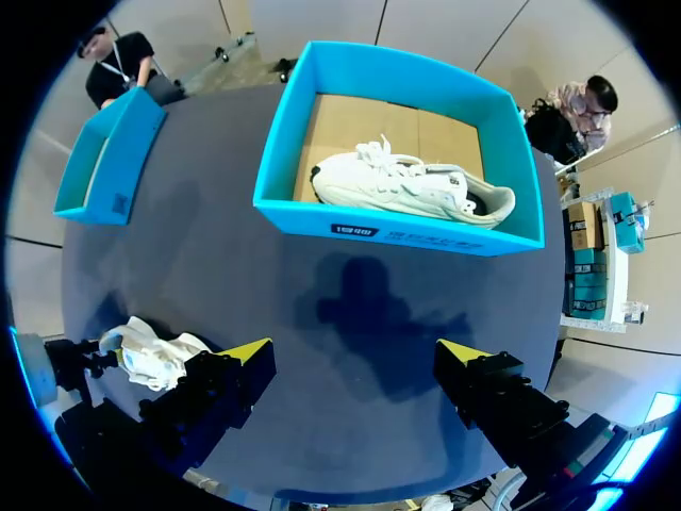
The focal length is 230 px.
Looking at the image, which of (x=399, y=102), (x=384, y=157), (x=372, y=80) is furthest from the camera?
(x=399, y=102)

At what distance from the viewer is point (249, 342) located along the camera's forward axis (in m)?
0.320

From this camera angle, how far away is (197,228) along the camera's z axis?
322mm

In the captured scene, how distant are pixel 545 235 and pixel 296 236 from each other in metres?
0.558

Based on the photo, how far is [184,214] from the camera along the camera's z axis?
32.0cm

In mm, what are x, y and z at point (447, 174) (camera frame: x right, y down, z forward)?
(121, -115, 261)

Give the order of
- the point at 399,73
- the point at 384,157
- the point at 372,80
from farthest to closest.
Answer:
the point at 372,80
the point at 399,73
the point at 384,157

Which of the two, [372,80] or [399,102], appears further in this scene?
[399,102]

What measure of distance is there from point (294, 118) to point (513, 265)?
47.3 centimetres

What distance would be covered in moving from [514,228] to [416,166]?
19.7 centimetres

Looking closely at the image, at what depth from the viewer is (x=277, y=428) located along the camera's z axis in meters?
0.311

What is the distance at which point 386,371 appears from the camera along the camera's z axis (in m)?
0.339

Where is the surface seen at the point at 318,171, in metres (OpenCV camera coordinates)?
(-0.050, -0.122, 0.286)

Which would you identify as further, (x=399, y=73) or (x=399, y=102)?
(x=399, y=102)

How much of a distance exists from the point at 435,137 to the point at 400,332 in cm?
36.9

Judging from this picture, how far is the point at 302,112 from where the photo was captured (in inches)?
11.49

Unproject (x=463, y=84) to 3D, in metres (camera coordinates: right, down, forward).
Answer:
(0.195, -0.321, 0.275)

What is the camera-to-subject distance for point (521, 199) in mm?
277

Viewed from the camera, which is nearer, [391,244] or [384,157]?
[384,157]

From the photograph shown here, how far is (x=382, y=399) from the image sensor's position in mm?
335

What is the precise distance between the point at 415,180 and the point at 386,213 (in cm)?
8.1

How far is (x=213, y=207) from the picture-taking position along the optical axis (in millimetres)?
327

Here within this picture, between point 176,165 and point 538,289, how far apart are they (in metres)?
0.836
